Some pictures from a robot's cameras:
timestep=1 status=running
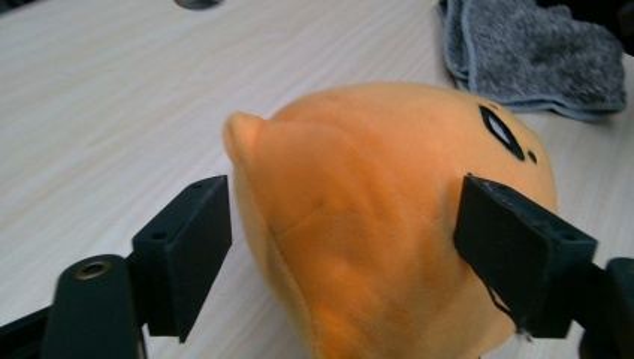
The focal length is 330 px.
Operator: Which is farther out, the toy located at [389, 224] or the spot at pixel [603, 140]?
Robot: the spot at pixel [603, 140]
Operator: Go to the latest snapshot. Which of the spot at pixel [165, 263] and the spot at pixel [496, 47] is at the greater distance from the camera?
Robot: the spot at pixel [496, 47]
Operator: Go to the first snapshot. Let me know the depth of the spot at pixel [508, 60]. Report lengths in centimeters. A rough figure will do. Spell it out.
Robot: twenty-seven centimetres
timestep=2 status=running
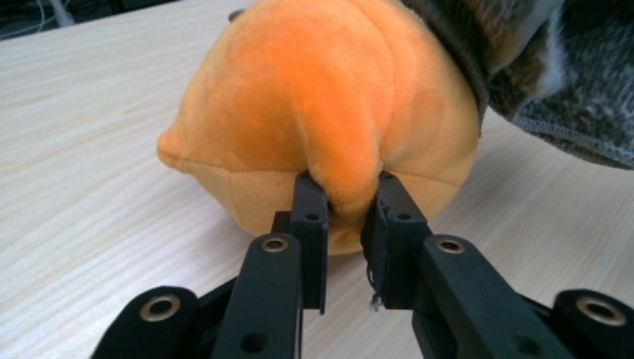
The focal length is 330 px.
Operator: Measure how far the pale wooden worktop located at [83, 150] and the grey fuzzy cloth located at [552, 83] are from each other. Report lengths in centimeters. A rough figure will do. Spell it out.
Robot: twenty-seven centimetres
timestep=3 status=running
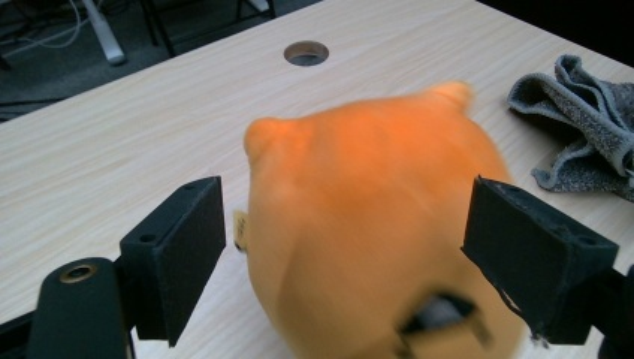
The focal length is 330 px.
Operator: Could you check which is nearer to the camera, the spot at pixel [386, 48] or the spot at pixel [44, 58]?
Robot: the spot at pixel [386, 48]
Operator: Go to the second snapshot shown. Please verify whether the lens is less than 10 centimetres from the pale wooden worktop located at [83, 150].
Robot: no
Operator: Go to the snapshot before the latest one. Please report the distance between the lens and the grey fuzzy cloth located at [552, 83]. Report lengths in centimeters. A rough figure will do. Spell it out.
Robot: thirteen centimetres
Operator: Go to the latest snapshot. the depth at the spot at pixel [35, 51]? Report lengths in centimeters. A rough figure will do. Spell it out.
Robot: one hundred fifty-one centimetres
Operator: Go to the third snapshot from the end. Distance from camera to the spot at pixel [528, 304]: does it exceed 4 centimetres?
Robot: yes
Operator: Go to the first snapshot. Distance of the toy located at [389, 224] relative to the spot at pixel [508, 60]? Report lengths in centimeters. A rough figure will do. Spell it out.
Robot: twenty-six centimetres
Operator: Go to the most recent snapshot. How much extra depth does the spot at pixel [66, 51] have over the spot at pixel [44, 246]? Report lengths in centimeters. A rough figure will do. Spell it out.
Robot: one hundred twenty-eight centimetres
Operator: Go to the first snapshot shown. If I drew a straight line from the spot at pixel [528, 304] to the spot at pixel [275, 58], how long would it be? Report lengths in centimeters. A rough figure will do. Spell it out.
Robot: twenty-six centimetres
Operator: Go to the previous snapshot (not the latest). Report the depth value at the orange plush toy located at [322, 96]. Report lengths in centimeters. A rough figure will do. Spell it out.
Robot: nine centimetres
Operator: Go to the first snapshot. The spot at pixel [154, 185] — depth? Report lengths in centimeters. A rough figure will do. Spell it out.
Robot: twenty-one centimetres
